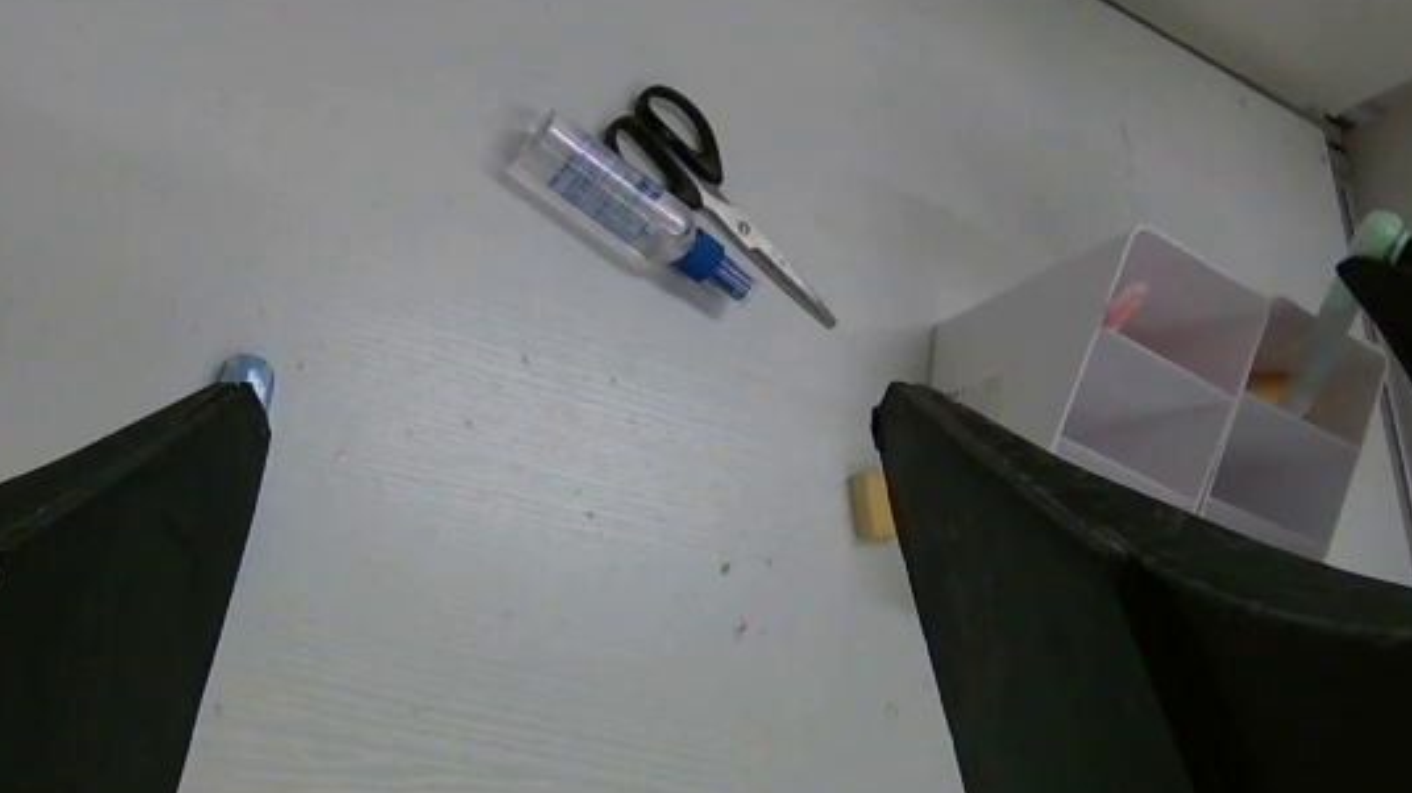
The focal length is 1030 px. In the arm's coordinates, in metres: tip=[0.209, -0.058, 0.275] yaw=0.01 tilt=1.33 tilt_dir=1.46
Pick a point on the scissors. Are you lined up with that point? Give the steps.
Scissors: at (694, 172)
Going straight down, the gripper lands at: (268, 606)
Gap right in the image ~ 0.184 m
Gap up in the image ~ 0.223 m
Image right, in the arm's axes = (cos(yaw), sin(yaw)) = (cos(0.01), sin(0.01)) = (1.000, 0.010)
Image up, in the arm's axes = (-sin(yaw), cos(yaw)) = (-0.010, 1.000)
Move = gap right * image right + gap up * image up = 0.184 * (1.000, 0.010) + 0.223 * (-0.010, 1.000) = (0.182, 0.225) m
Target = tip + move = (0.209, -0.058) + (0.182, 0.225) = (0.391, 0.167) m
Length of the move = sqrt(0.182**2 + 0.225**2) = 0.289 m
Lined up (within 0.02 m)? 0.289 >= 0.02, so no
